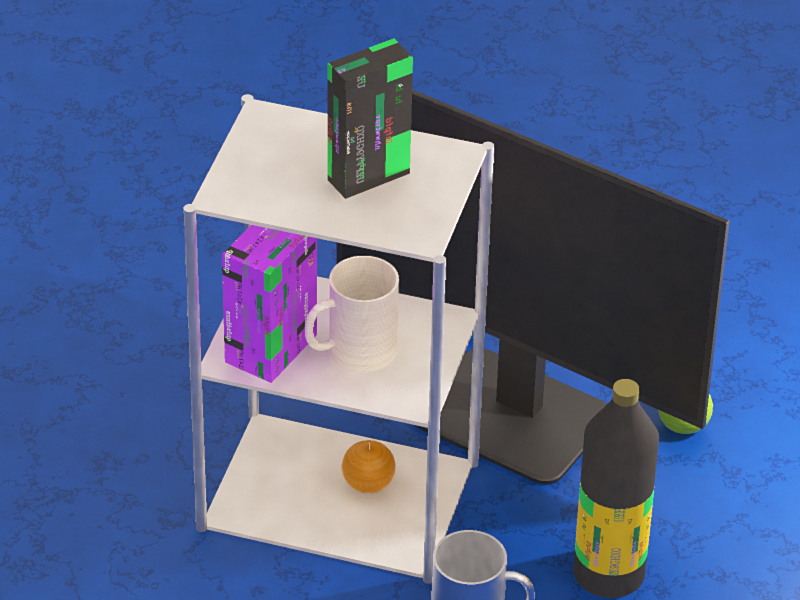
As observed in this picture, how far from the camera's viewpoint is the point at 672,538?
3831 mm

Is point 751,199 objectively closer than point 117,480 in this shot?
No

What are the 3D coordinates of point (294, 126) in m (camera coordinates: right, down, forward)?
(-0.122, -0.201, 3.589)

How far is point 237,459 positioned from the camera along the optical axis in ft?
12.829

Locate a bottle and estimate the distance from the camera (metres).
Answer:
(616, 496), 3.637 metres

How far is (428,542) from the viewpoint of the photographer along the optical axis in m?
3.719

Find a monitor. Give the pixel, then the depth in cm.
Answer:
[569,295], 378.2 cm

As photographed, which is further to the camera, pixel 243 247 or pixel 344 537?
pixel 344 537

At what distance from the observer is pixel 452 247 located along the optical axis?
3.851m

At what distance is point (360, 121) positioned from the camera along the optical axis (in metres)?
3.431

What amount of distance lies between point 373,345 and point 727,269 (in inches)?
29.48

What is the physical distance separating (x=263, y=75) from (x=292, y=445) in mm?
766

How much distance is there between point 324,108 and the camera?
4.445 m

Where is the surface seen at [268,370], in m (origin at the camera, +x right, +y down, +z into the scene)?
(-0.154, 0.083, 3.631)

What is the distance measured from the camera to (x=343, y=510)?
12.624 ft

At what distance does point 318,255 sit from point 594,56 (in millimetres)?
598

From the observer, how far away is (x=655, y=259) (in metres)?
3.663

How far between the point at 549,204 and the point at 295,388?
0.379 meters

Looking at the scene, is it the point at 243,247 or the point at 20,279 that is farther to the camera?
the point at 20,279
